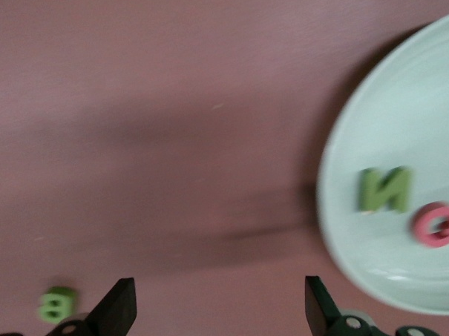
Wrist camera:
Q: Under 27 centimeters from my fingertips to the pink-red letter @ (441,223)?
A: Yes
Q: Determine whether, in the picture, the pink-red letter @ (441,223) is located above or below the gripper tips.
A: Above
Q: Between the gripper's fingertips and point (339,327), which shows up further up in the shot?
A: The gripper's fingertips
